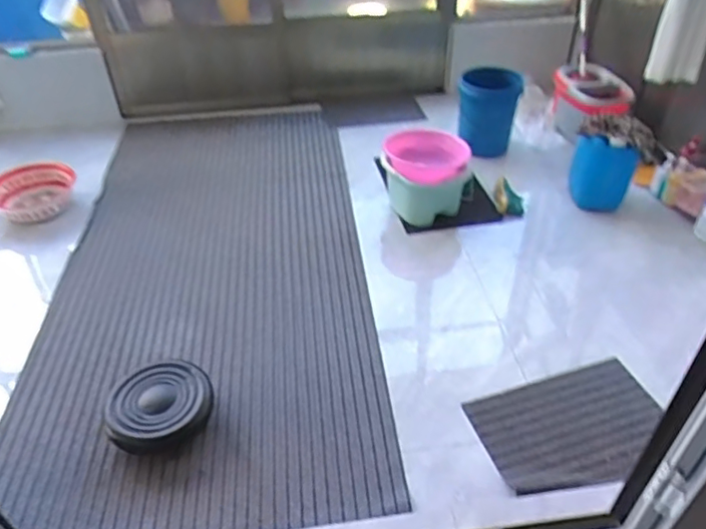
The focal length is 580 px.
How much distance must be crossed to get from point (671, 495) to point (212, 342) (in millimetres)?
1419

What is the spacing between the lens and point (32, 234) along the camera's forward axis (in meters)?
2.588

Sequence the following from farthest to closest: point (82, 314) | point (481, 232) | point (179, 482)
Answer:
point (481, 232), point (82, 314), point (179, 482)

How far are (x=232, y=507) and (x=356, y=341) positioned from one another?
2.391 feet

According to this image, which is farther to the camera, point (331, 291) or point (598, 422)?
point (331, 291)

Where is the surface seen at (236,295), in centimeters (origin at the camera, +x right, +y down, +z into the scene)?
(-45.0, 11.8, 221.8)

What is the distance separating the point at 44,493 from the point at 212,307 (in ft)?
2.626

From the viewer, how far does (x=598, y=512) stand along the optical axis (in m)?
1.471

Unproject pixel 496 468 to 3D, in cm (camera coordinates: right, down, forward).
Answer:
(40.3, 57.2, 162.0)

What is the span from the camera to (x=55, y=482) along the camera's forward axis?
5.314 feet

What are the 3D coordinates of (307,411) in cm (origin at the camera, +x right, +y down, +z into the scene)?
(-14.4, 46.1, 180.9)

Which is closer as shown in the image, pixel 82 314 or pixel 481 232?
pixel 82 314

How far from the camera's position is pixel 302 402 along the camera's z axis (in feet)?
6.051

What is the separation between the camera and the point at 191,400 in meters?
1.742

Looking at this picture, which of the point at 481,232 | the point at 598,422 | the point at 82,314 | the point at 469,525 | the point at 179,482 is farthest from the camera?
the point at 481,232

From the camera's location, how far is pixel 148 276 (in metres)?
2.348

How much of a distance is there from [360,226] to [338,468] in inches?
47.79

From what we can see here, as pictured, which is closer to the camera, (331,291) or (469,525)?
(469,525)

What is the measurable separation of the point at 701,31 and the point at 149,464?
2642 mm

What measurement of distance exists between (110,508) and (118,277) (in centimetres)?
105.0

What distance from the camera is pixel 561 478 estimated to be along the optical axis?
159.8cm

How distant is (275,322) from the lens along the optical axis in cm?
211.0

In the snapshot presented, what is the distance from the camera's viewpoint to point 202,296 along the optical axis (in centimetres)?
219.3
